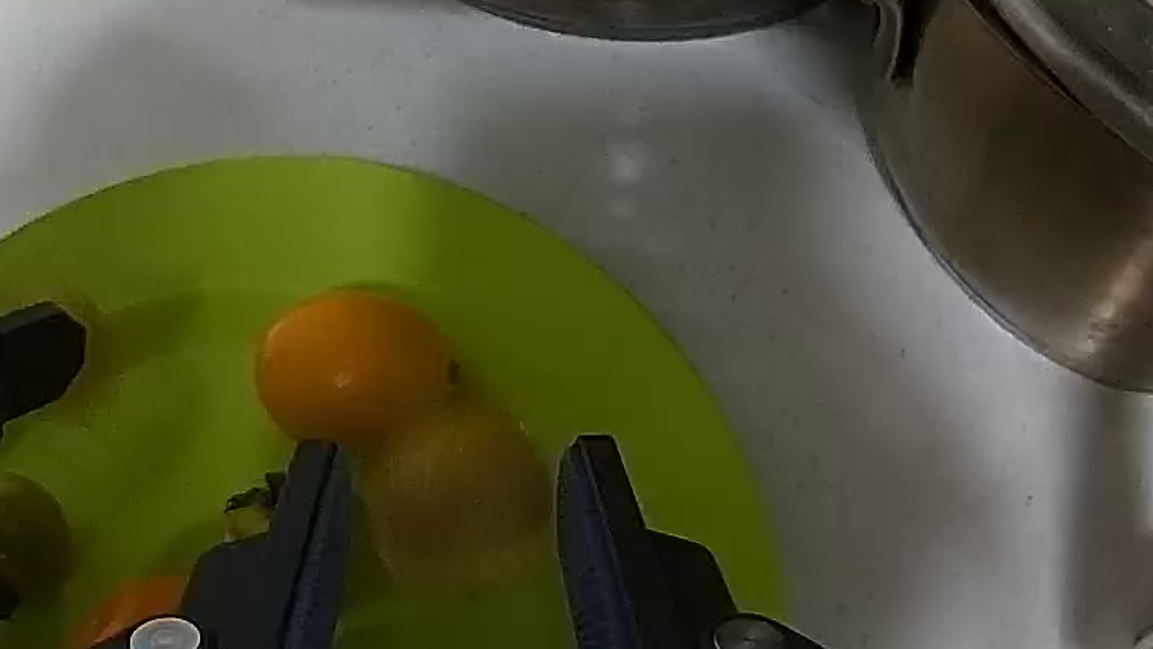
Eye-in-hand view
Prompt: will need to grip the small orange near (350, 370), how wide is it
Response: 3.5 cm

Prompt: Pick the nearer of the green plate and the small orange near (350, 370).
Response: the small orange

